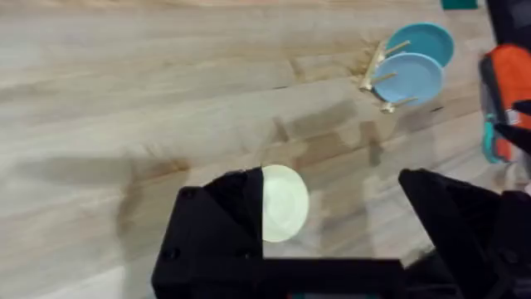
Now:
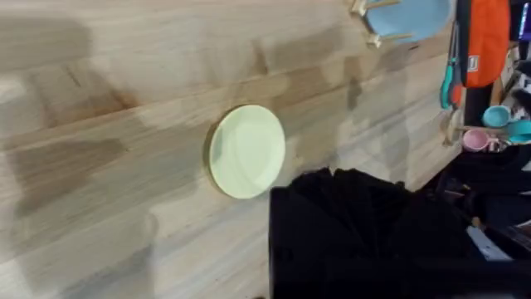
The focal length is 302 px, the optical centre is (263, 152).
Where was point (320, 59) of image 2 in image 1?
[335, 126]
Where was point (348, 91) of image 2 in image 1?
[368, 151]
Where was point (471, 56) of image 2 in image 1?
[509, 110]
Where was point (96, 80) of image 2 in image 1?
[163, 152]
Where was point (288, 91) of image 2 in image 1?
[308, 153]
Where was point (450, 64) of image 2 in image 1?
[487, 120]
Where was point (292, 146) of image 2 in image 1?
[317, 199]
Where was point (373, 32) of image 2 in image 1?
[385, 101]
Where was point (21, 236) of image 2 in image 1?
[110, 257]
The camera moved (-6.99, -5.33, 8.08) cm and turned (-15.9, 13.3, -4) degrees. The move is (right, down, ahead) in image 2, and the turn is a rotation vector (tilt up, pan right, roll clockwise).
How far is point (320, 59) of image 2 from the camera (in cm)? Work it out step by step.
Same point in image 1: (335, 126)
Lens distortion: small
Without the rotation = (335, 126) rotated by (15.9, -13.3, 4) degrees = (270, 42)
Disparity in x = 270 - 320 = -50 px
Pixels from centre = 270 - 263 = 7 px
Depth = (focal length * move right - pixels from centre * move ahead) / disparity = (302 * (-6.99) - 7 * 8.08) / (-50) = (-2110.98 - 56.56) / (-50) = -2167.54 / (-50) = 43.4 cm
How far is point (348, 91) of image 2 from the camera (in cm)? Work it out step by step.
Same point in image 1: (368, 151)
Lens distortion: small
Without the rotation = (368, 151) rotated by (15.9, -13.3, 4) degrees = (299, 72)
Disparity in x = 299 - 348 = -49 px
Pixels from centre = 299 - 263 = 36 px
Depth = (focal length * move right - pixels from centre * move ahead) / disparity = (302 * (-6.99) - 36 * 8.08) / (-49) = (-2110.98 - 290.88) / (-49) = -2401.86 / (-49) = 49.0 cm
